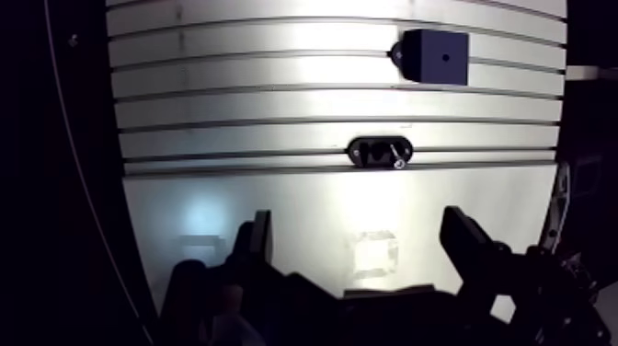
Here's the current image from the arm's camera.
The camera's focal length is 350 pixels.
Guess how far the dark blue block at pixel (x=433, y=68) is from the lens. The depth is 43.0 cm.
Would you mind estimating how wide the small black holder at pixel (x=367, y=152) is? Something like 4.6 cm.
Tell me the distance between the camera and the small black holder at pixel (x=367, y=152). 52.7 cm or so.
